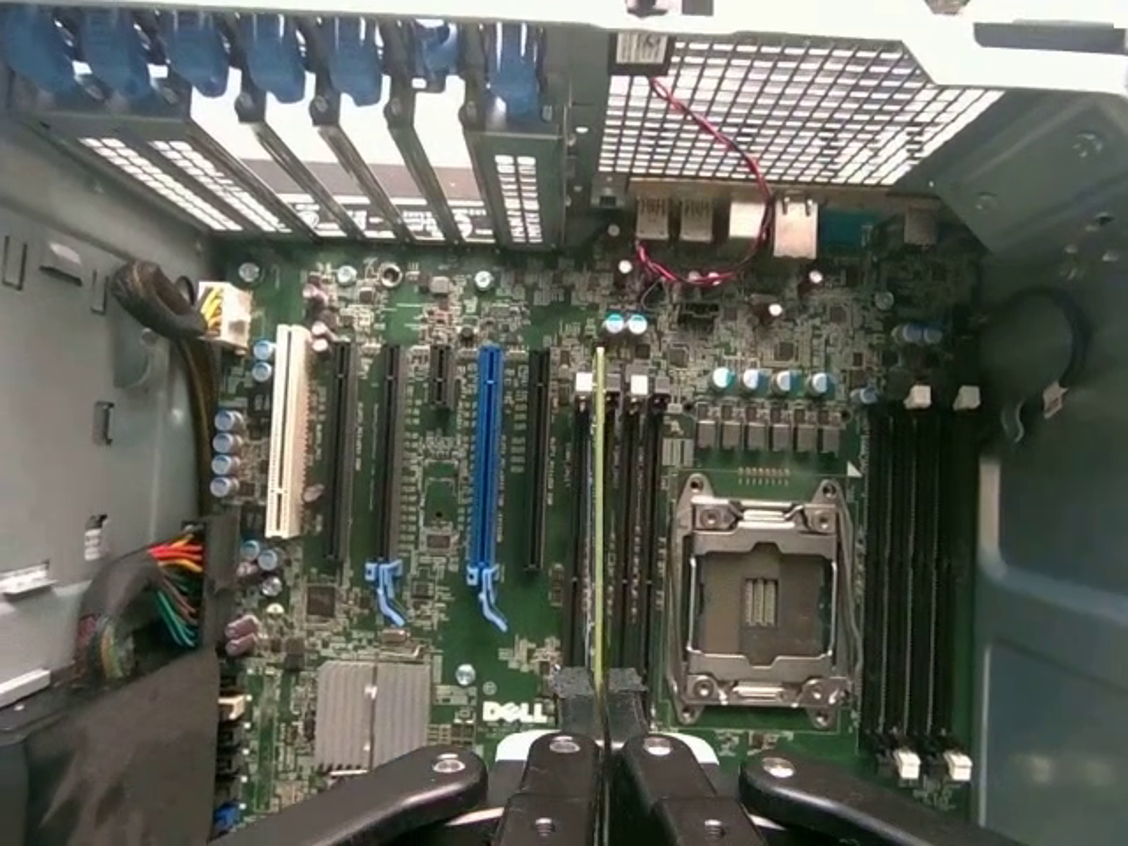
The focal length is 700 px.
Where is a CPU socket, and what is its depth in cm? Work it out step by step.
Pixel: (758, 630)
Edge pixels: (757, 706), (761, 501)
Span in the image = sqrt((761 - 757)**2 + (706 - 501)**2) = 205 px
True span ~ 8.4 cm
Distance from the camera = focal length * true span / span in the image = 700 * 8.4 / 205 = 28.7 cm
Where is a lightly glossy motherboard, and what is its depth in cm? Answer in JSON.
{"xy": [512, 476], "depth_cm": 29.4}
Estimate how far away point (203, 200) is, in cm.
25.0
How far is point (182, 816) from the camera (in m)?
0.242
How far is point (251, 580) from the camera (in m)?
0.290
